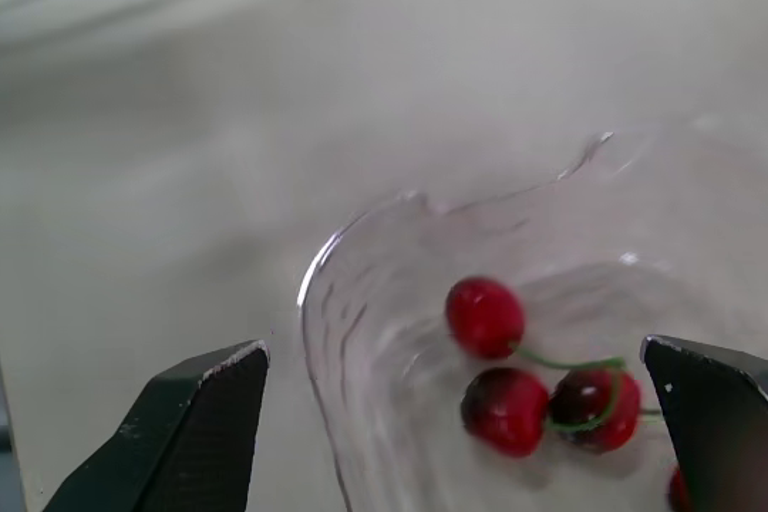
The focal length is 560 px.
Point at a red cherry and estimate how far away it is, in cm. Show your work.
Position in the image: (484, 312)
Edges: (484, 278), (484, 357)
Size in pixels = 357 - 278 = 79 px
True size ~ 3.0 cm
Depth = focal length * true size / size in pixels = 560 * 3.0 / 79 = 21.3 cm
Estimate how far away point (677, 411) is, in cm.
9.0
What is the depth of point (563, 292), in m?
0.227
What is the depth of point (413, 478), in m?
0.206
